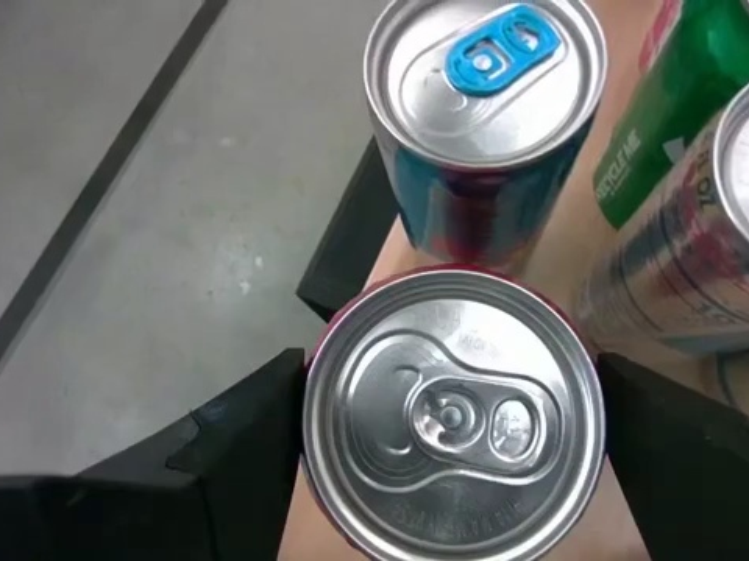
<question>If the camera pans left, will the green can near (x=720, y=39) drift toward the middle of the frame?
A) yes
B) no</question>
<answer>B</answer>
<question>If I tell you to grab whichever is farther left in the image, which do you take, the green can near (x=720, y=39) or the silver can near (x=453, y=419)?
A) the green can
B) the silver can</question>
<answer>B</answer>
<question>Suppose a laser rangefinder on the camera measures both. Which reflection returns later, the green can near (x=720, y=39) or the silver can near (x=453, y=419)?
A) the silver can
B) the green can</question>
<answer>B</answer>
